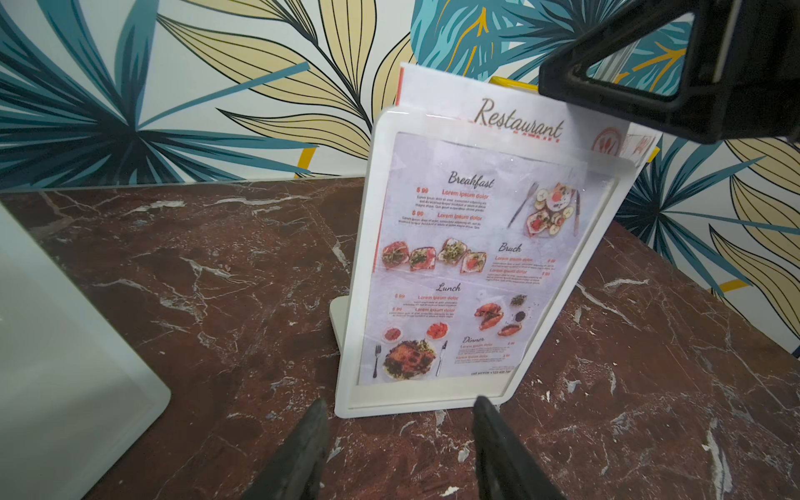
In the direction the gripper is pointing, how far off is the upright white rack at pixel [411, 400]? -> 9.6 cm
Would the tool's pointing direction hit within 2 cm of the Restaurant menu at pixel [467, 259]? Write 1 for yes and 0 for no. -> 0
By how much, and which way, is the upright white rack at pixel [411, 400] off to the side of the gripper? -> right: 1.1 cm
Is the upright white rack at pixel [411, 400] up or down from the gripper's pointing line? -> down
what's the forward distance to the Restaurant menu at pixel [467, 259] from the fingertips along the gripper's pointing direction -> 9.5 cm
